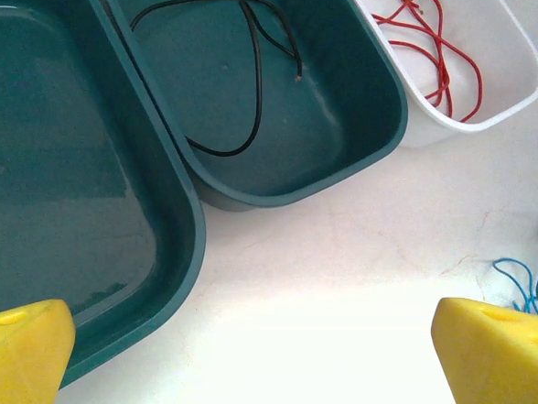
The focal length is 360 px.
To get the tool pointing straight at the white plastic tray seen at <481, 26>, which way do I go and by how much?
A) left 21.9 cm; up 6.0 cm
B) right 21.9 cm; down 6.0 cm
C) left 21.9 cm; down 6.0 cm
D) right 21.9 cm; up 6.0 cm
D)
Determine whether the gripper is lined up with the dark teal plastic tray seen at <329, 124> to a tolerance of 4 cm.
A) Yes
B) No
B)
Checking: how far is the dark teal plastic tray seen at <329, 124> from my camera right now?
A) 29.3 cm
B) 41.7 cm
A)
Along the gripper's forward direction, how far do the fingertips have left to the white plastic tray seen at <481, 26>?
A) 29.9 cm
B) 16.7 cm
A)
